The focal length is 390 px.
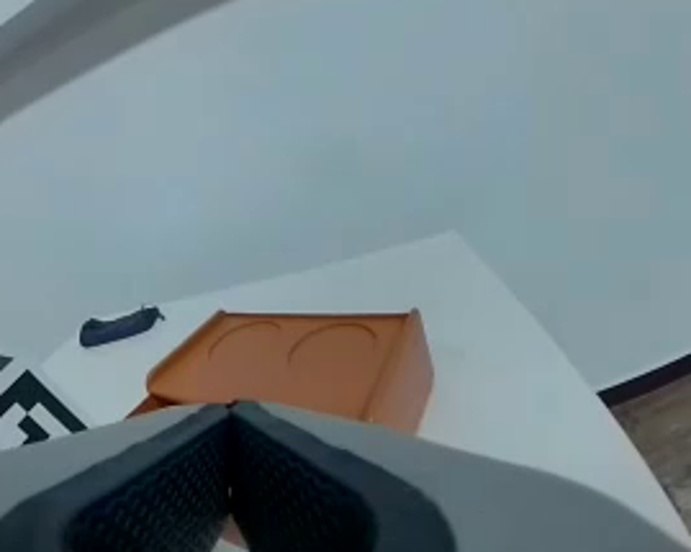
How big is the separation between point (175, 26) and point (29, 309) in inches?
39.68

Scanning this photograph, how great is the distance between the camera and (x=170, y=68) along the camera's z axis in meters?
0.732

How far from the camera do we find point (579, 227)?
92.0cm

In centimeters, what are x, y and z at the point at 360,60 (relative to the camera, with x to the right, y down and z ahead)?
(5.0, -44.9, 75.2)

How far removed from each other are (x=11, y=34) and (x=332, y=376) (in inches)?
40.12

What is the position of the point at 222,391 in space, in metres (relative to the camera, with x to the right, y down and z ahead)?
(-0.106, 0.107, 0.336)

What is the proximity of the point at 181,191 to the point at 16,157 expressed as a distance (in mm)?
533

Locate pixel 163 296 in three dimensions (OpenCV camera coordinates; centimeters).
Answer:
(-48.8, 6.7, 97.7)

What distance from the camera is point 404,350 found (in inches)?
12.97

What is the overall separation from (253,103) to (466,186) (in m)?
0.510

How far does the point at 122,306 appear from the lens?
98.9 centimetres

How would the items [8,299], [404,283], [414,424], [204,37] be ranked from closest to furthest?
[414,424] → [404,283] → [204,37] → [8,299]

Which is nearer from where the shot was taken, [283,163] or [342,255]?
[283,163]

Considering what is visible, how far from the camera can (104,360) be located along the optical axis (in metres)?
0.582

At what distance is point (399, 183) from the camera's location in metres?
0.864

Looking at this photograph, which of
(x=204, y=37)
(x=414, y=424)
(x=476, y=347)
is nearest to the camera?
(x=414, y=424)

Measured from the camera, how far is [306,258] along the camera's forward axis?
0.934 metres

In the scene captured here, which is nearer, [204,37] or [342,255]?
[204,37]

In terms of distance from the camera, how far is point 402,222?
901 millimetres

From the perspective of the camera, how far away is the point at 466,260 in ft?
1.985

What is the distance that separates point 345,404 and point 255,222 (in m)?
0.673

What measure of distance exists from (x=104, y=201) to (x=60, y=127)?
0.238 m
